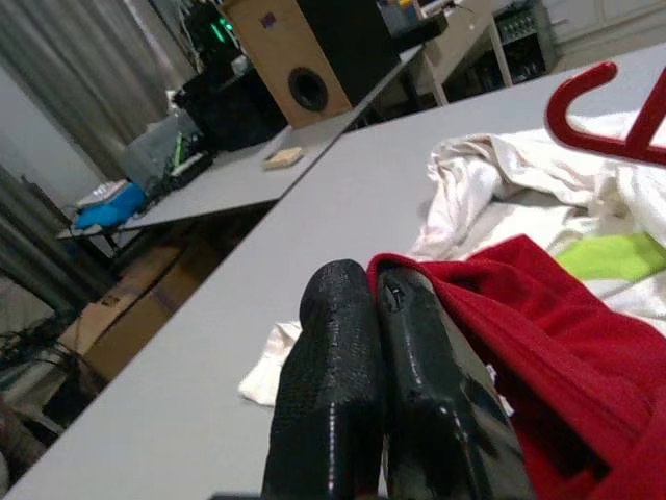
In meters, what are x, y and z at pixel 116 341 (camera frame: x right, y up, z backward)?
(-0.566, -0.228, -1.083)

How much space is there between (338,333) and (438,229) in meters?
0.312

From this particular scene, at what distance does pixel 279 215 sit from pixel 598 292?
0.507 meters

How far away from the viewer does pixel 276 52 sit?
0.921m

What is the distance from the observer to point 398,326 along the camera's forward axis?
0.069m

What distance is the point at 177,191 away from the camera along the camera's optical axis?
1167mm

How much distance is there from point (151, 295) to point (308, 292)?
118.3 centimetres

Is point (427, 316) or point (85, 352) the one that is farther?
point (85, 352)

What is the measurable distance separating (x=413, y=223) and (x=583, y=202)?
0.555 ft

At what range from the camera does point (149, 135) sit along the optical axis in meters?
1.257

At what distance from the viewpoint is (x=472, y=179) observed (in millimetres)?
385

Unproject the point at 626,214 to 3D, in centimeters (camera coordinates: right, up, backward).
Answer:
(20.9, 2.8, -29.6)

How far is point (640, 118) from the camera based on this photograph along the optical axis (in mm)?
134

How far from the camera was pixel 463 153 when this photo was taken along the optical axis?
0.413m

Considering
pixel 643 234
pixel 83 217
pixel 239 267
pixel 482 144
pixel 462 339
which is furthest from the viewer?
pixel 83 217

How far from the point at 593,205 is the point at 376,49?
2.565 ft

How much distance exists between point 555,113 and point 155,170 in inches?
50.97

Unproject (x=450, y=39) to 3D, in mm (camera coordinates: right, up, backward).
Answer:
(308, 570, -1107)

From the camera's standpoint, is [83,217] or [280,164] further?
[83,217]

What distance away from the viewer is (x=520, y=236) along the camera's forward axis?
10.09 inches

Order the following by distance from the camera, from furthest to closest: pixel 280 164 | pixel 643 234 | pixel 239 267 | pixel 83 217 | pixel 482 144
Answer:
pixel 83 217 → pixel 280 164 → pixel 239 267 → pixel 482 144 → pixel 643 234

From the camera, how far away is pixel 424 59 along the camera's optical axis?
106.0cm

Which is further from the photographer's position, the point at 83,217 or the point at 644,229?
the point at 83,217
